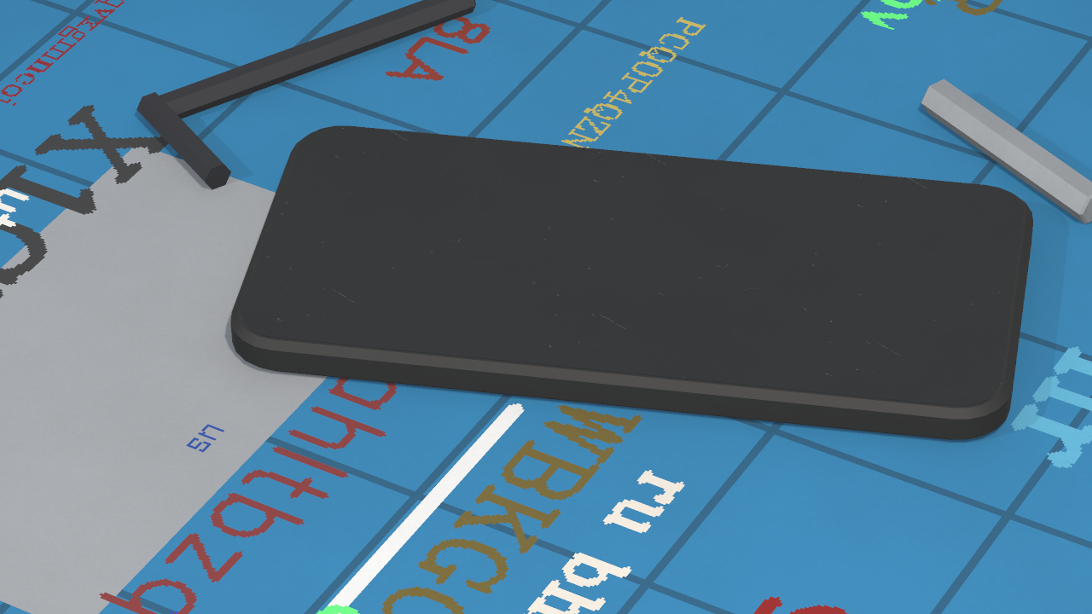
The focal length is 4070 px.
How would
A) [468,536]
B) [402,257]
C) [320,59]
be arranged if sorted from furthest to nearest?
[320,59] > [402,257] > [468,536]

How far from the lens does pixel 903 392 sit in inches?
30.71

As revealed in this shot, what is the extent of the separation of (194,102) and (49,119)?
0.102 feet

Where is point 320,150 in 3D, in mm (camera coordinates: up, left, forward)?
(32, 47, 843)

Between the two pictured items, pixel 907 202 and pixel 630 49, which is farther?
pixel 630 49

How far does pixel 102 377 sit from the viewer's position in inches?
31.47

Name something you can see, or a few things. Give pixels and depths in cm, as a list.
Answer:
- phone [641,281]: 80.8 cm

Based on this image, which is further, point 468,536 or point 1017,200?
point 1017,200

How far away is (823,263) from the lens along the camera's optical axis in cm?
81.1

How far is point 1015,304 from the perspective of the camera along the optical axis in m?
0.801

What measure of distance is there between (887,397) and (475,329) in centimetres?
8.2

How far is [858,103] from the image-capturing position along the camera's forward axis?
0.867 meters

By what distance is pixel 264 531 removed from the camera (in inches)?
30.06

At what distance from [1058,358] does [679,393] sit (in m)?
0.077

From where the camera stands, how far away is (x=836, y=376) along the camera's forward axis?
0.784 meters

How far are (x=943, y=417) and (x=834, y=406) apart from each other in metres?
0.021

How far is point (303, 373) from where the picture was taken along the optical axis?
0.797m

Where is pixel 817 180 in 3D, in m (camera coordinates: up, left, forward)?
(0.026, -0.056, 0.833)
